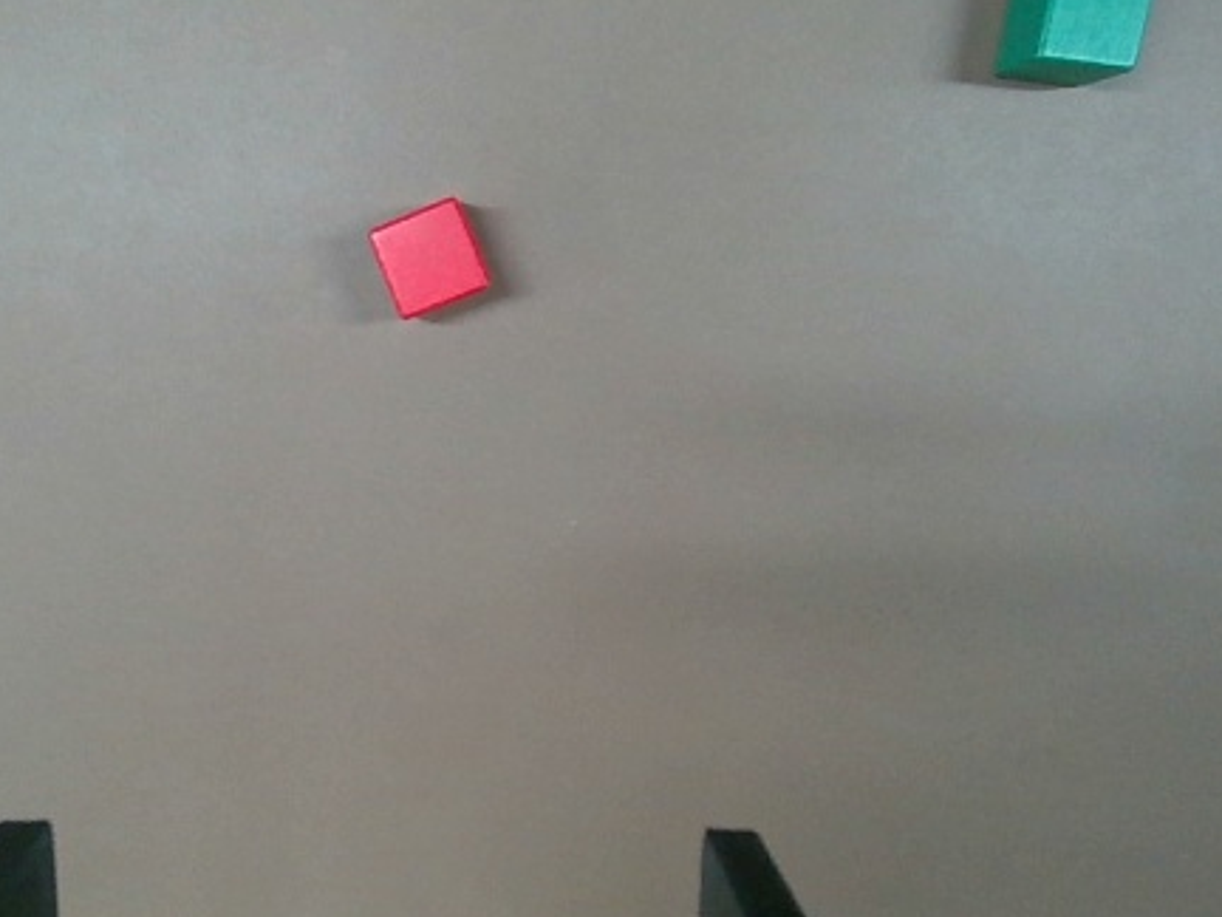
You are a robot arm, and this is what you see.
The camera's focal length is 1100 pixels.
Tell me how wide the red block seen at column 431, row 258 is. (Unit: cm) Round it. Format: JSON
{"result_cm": 5}
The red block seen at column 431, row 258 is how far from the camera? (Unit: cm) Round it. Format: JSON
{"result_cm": 56}
